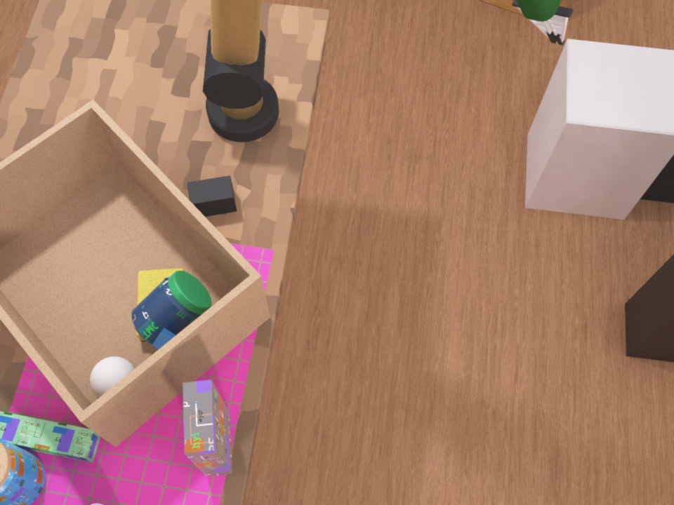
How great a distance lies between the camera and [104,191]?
4.292 ft

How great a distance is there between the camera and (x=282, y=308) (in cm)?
213.6

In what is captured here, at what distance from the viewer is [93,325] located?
120.9cm

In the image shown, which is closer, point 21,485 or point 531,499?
point 21,485

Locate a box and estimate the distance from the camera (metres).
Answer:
[213,196], 1.252 metres

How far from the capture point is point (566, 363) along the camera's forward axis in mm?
2073

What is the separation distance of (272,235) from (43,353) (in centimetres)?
40.2

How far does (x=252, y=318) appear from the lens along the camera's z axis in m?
1.161

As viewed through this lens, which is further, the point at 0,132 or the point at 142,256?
the point at 0,132

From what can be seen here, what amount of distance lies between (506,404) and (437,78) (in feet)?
3.472

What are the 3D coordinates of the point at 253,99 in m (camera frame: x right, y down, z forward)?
(-0.137, -0.250, 1.252)

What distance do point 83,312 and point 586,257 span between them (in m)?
1.492

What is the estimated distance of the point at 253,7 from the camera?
1.094 m

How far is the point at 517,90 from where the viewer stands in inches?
96.23

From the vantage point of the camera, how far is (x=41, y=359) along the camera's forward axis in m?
1.013

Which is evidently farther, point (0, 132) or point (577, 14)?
point (577, 14)

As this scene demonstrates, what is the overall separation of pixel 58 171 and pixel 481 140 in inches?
57.42

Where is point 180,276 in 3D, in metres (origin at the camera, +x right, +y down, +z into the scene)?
(-0.226, 0.035, 1.108)
